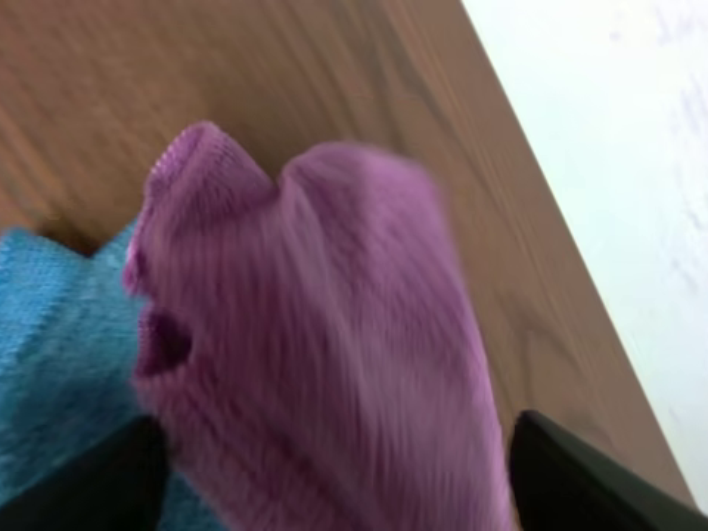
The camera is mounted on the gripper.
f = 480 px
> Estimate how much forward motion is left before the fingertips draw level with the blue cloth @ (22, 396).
It's 25 millimeters.
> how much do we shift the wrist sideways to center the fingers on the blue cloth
Looks like 79 millimeters left.
